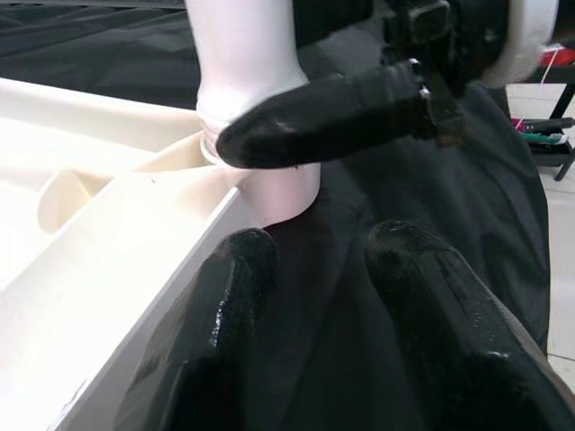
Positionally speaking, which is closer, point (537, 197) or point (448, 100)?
point (448, 100)

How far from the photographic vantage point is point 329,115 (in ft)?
0.35

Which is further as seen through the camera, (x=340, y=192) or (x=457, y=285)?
(x=340, y=192)

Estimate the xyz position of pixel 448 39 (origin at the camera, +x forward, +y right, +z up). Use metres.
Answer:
(0.112, 0.048, 0.054)

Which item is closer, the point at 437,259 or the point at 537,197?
the point at 437,259

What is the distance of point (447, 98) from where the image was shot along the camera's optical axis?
0.349ft

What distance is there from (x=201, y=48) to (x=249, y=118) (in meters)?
0.04

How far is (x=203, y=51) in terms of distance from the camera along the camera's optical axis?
0.13 m

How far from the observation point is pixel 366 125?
0.11m

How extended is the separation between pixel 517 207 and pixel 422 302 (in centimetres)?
14.8

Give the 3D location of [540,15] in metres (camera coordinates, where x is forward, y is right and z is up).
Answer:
(0.106, 0.072, 0.058)

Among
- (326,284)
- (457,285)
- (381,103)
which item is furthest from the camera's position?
(326,284)

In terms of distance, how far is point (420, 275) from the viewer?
0.07 meters

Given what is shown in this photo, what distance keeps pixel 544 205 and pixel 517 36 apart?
11.0 centimetres

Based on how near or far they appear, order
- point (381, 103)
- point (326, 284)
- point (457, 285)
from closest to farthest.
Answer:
point (457, 285) < point (381, 103) < point (326, 284)

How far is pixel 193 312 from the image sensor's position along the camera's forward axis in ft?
0.21

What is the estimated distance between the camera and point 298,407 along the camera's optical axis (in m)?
0.12

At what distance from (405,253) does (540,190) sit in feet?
0.52

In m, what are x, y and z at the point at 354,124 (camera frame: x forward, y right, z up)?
(0.106, 0.018, 0.026)

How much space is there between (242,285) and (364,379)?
8.0 centimetres

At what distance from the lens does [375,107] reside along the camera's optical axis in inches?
4.13

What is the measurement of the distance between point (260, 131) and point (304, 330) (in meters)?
0.08

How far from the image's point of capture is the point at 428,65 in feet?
0.35
